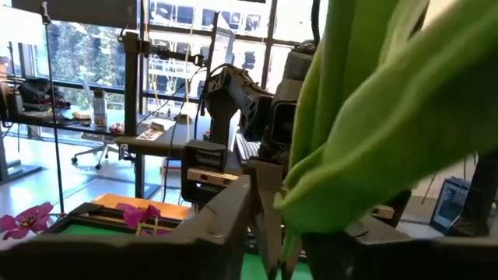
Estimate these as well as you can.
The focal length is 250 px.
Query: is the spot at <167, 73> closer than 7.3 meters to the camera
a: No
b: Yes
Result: b: Yes
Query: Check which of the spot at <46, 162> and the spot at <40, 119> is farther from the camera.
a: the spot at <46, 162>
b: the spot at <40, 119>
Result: a: the spot at <46, 162>
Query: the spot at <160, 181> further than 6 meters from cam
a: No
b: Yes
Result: a: No
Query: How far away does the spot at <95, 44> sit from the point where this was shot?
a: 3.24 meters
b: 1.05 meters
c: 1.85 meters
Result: a: 3.24 meters
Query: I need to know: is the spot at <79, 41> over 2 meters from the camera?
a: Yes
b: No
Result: a: Yes
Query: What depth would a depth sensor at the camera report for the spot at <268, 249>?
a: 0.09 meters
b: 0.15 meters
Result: b: 0.15 meters
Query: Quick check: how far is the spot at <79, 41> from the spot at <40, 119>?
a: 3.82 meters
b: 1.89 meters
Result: b: 1.89 meters
